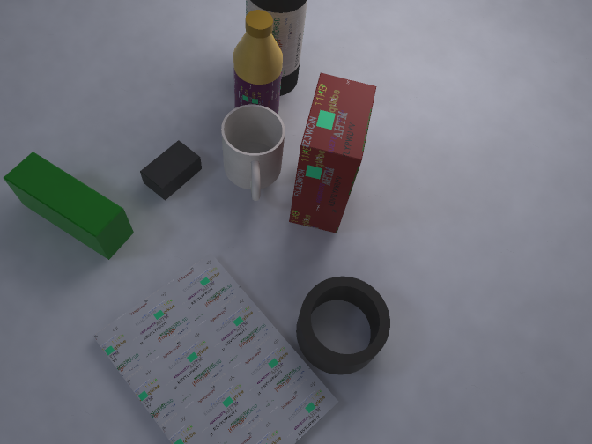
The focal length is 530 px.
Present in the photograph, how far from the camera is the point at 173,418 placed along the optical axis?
549 millimetres

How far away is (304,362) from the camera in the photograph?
1.915ft

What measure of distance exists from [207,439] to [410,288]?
28.9 cm

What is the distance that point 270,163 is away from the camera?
25.58 inches

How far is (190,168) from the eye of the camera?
0.67m

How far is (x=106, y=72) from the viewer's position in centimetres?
75.8

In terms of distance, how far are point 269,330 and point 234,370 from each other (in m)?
0.06

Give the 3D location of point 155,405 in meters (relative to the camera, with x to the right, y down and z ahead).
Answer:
(-0.143, 0.188, 0.553)

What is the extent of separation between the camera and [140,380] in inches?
22.17

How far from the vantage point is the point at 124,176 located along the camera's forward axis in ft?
2.25

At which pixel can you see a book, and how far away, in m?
[214, 364], 0.576 m

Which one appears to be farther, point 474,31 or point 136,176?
point 474,31

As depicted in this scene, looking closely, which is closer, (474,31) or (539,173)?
(539,173)

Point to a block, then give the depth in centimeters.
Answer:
(70, 204), 59.1 centimeters

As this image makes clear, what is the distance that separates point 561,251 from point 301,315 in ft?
1.23

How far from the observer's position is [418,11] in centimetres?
87.5

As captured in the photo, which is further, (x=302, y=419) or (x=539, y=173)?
(x=539, y=173)

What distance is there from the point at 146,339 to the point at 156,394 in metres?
0.06

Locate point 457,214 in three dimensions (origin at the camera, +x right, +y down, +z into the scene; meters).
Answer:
(0.218, -0.010, 0.701)
